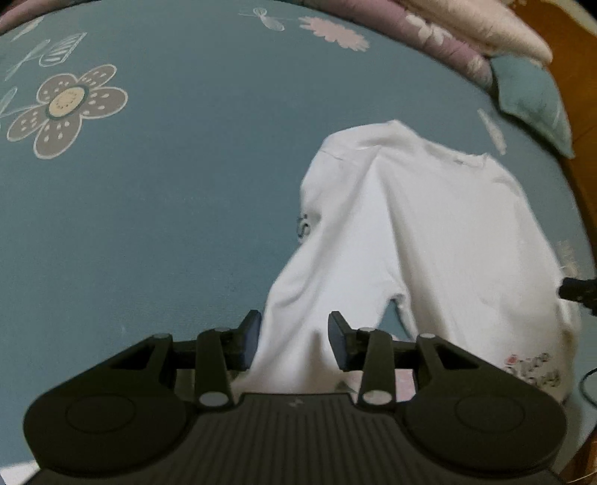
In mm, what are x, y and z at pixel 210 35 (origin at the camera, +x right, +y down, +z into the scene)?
(-128, -323, 309)

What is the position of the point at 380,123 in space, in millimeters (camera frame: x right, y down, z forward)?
(107, -165, 322)

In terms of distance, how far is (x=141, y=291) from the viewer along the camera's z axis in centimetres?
17.2

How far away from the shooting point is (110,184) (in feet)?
0.628

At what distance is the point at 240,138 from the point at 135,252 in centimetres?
14.2

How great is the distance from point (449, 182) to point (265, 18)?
423mm

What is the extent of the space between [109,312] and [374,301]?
20.2 centimetres

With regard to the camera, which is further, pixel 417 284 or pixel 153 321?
pixel 417 284

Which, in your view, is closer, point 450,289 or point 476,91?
point 450,289

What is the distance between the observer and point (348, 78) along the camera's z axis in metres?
0.346

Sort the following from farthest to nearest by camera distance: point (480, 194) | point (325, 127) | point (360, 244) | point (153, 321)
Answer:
point (480, 194), point (325, 127), point (360, 244), point (153, 321)

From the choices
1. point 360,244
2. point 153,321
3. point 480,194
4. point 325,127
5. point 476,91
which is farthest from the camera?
point 476,91

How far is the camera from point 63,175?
17.8 cm

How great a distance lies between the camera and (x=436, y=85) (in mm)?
454

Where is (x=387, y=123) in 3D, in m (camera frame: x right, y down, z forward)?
(0.118, -0.167, 0.324)

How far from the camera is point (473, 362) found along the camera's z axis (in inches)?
2.87

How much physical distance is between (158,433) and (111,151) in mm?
247

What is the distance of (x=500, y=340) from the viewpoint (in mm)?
252

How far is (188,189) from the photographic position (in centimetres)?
21.1

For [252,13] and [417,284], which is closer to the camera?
[417,284]

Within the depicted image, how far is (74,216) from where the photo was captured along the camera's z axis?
0.172m

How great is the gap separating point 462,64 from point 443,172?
0.540 metres

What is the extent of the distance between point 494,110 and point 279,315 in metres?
0.789
